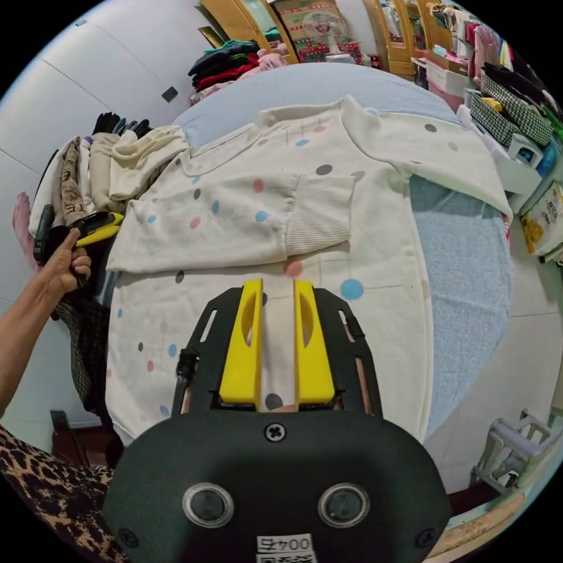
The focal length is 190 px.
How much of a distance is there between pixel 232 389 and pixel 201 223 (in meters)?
0.232

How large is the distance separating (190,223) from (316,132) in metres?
0.224

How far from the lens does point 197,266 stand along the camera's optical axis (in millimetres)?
218

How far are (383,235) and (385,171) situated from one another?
0.068m

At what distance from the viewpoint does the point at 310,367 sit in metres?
0.068

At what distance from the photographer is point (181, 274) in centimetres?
23.2

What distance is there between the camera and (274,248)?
172 millimetres

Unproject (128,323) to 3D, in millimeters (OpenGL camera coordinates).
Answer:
(-270, -70, -258)

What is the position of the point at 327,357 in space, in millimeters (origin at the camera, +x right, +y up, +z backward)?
(19, -31, -72)

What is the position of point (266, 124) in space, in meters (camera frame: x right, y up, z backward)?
(-0.025, 0.277, -0.263)

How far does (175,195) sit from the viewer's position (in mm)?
286

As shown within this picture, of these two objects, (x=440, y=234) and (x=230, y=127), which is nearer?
(x=440, y=234)

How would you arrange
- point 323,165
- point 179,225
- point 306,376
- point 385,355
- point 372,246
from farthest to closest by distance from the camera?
point 179,225 > point 323,165 > point 372,246 > point 385,355 > point 306,376

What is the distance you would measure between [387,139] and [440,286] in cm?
19.0

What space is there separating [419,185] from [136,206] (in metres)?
0.522

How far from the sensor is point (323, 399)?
58 millimetres

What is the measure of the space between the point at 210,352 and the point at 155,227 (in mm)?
314

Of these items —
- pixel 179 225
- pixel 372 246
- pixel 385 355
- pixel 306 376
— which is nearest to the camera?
pixel 306 376

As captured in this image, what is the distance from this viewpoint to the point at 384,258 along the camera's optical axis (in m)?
0.146

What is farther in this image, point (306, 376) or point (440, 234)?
point (440, 234)

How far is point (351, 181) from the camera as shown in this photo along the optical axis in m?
0.172

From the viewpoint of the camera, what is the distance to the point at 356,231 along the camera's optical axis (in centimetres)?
15.9
